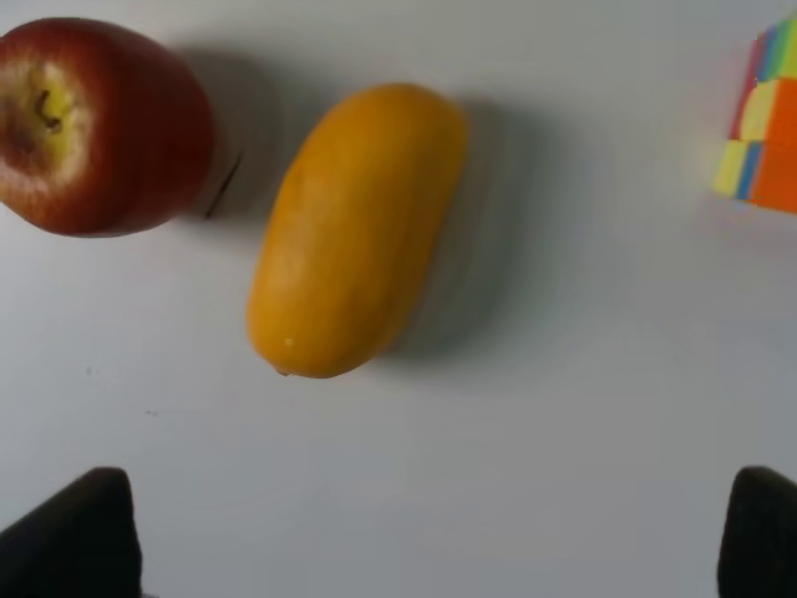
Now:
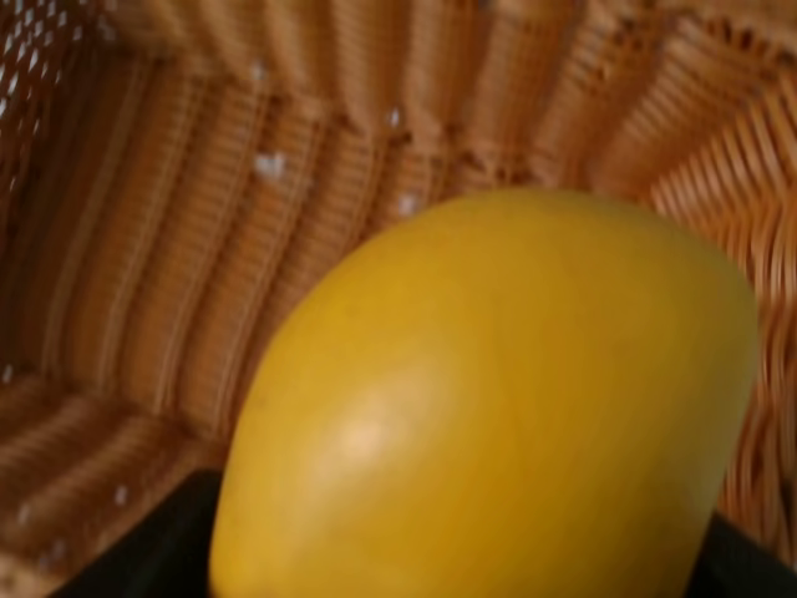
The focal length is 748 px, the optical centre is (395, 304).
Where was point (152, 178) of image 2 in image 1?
out of view
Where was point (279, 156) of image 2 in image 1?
out of view
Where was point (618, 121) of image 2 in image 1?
out of view
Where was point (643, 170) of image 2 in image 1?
out of view
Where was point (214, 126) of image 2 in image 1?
out of view
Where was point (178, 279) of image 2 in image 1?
out of view
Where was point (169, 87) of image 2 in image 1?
out of view
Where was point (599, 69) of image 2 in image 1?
out of view
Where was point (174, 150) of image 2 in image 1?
out of view
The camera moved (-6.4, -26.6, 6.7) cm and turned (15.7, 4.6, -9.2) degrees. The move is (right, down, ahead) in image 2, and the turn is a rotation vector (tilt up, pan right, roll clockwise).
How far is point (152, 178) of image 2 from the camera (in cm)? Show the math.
Match in image 1: out of view, so can't triangulate
Depth ≈ 27.7 cm
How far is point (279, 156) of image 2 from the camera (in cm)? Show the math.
Match in image 1: out of view, so can't triangulate
Depth ≈ 27.0 cm
